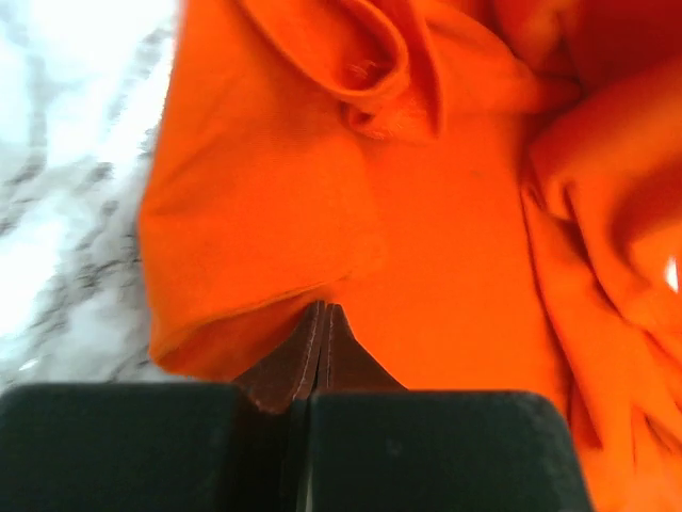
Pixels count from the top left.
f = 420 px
<question>camera to the t-shirt at [448, 235] distance pls
(A) 18 cm
(B) 5 cm
(C) 9 cm</question>
<answer>(A) 18 cm</answer>
<question>The t-shirt at [448, 235] and point [619, 158]: distance?
(A) 4 cm
(B) 8 cm</question>
<answer>(B) 8 cm</answer>
<question>Please tell me the depth of point [329, 154] as seen from the camera.
(A) 25 cm
(B) 9 cm
(C) 5 cm
(D) 15 cm</question>
<answer>(D) 15 cm</answer>
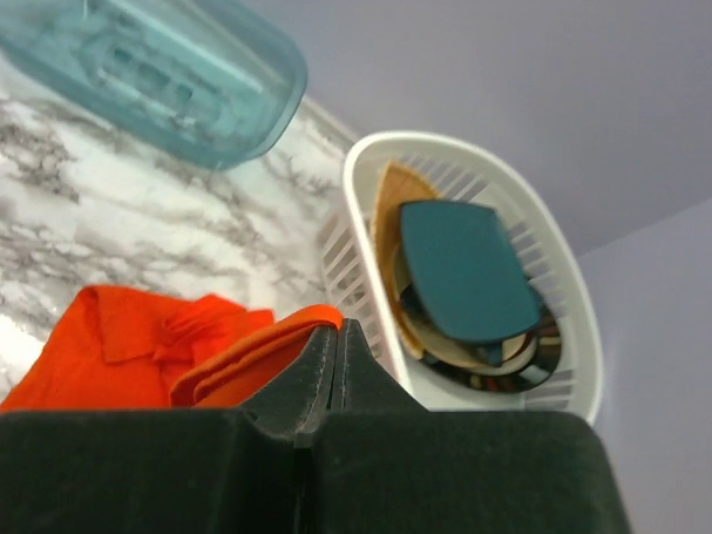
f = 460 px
<question>camera to point [398, 392] distance pls
(A) 15 cm
(B) 3 cm
(C) 5 cm
(D) 9 cm</question>
<answer>(D) 9 cm</answer>
<question>Point [398, 392] and point [696, 392]: distance?
(A) 36 cm
(B) 26 cm
(C) 18 cm
(D) 51 cm</question>
<answer>(D) 51 cm</answer>
<question>Please tell me the depth of point [696, 392] as seen from the camera.
(A) 46 cm
(B) 21 cm</question>
<answer>(A) 46 cm</answer>
